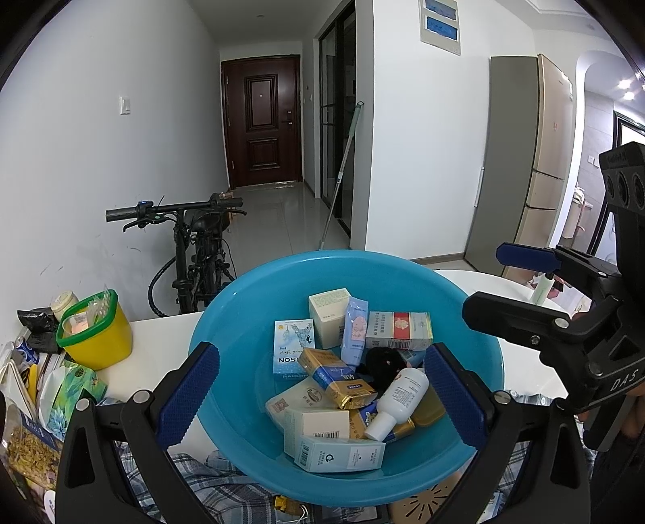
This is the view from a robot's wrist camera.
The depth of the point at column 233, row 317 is 0.30 m.
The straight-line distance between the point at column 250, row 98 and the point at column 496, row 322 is 4.03 m.
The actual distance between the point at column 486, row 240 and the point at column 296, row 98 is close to 3.25 m.
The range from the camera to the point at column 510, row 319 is 0.08 m.
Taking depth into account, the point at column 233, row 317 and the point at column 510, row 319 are 0.29 m apart.
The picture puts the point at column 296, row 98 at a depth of 3.05 m.
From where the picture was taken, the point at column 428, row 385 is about 0.24 m away.
